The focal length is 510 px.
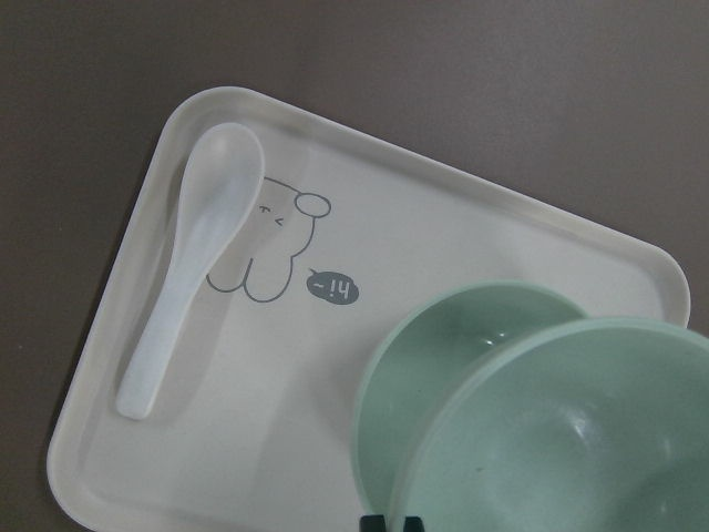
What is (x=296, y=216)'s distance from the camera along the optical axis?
267mm

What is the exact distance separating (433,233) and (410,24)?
0.12 meters

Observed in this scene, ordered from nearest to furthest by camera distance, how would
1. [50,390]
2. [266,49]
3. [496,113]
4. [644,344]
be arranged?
1. [644,344]
2. [50,390]
3. [266,49]
4. [496,113]

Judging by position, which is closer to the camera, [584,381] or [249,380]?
[584,381]

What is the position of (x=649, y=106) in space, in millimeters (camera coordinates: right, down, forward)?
(179, -98, 311)

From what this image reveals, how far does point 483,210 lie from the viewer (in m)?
0.29

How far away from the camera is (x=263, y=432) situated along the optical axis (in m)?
0.26

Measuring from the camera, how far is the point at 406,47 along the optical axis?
0.28 metres

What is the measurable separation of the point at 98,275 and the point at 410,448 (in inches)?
6.76

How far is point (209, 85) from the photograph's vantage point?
0.860 ft

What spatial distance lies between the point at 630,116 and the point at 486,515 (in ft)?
0.81

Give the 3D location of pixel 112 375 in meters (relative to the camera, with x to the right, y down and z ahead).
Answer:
(-0.116, 0.051, 0.247)

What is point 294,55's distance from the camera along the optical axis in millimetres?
270

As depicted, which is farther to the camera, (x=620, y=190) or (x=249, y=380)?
(x=620, y=190)

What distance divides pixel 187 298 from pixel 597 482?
18.9 centimetres

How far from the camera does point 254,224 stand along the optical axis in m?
0.26

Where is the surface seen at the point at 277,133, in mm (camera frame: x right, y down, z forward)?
(-40, -69, 265)

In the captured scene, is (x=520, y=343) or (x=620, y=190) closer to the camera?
(x=520, y=343)

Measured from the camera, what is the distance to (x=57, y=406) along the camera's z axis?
0.24 meters

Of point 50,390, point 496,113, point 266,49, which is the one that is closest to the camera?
point 50,390

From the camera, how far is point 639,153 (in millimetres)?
309

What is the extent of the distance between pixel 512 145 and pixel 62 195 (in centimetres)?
23.8

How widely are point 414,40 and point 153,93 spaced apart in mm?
142
